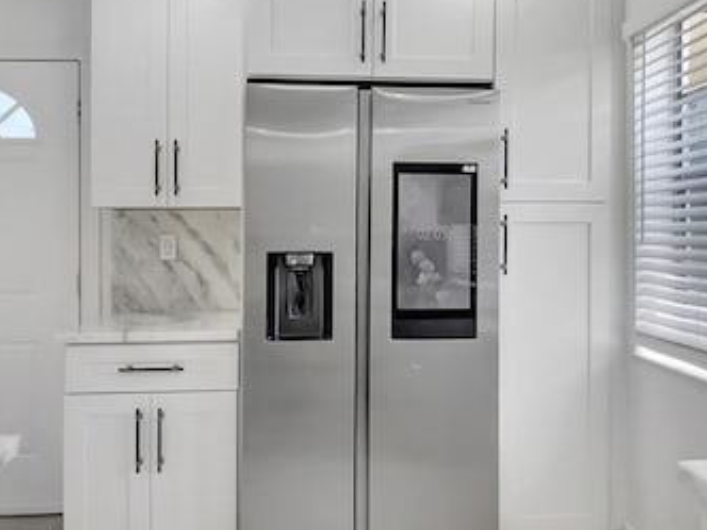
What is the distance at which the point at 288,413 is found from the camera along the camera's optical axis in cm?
241

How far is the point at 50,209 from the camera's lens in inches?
123

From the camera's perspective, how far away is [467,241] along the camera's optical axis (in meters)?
2.45

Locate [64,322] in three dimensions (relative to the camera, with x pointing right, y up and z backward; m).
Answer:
(-1.32, -0.26, -3.14)

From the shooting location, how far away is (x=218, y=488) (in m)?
2.52

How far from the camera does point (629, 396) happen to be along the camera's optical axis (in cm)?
261

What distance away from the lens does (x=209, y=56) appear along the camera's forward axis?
2.76 m

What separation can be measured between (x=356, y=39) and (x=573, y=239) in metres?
1.12

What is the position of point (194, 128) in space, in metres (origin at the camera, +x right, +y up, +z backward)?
(-0.65, 0.56, -2.77)

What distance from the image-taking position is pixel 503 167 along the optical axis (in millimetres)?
2526

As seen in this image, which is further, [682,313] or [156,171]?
[156,171]

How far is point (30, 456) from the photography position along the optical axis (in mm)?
3148

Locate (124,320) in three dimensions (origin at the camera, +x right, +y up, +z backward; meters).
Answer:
(-0.99, -0.24, -2.96)

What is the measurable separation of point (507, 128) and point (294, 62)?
83cm

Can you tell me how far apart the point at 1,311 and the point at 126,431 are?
1.09m

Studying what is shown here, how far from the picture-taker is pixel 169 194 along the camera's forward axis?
9.12 feet

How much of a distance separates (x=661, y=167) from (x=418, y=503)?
1.49 metres

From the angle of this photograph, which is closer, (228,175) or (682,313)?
(682,313)

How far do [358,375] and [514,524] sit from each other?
856mm

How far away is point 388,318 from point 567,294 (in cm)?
72
